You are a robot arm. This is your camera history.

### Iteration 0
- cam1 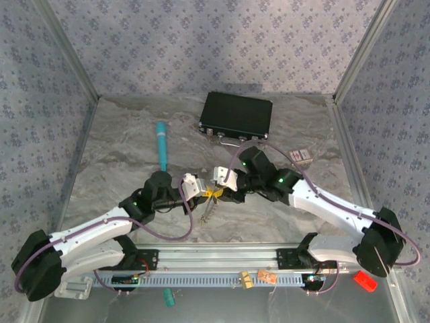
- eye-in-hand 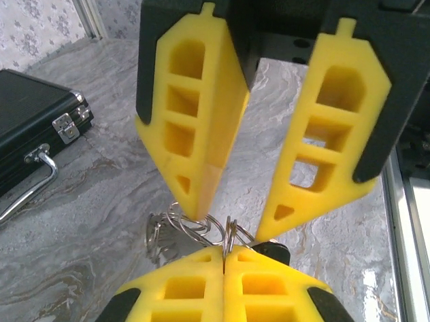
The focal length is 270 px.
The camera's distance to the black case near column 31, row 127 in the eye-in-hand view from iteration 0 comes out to 0.34m.

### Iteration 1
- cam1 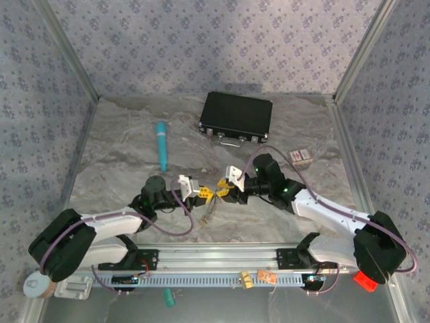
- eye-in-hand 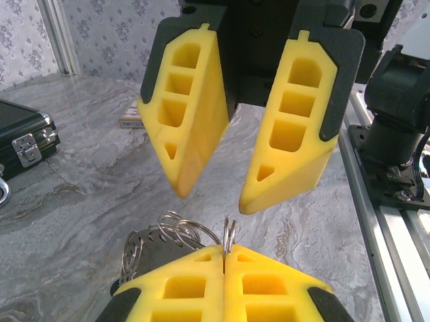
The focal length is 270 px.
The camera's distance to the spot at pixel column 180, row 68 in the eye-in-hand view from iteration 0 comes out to 0.08m.
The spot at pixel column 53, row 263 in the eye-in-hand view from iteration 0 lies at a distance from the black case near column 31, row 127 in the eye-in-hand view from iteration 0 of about 0.18m.
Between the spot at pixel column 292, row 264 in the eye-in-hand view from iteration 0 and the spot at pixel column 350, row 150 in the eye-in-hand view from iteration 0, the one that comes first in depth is the spot at pixel column 350, row 150 in the eye-in-hand view from iteration 0.
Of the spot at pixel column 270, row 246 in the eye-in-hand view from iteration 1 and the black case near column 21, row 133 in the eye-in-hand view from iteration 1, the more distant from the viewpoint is the black case near column 21, row 133 in the eye-in-hand view from iteration 1.
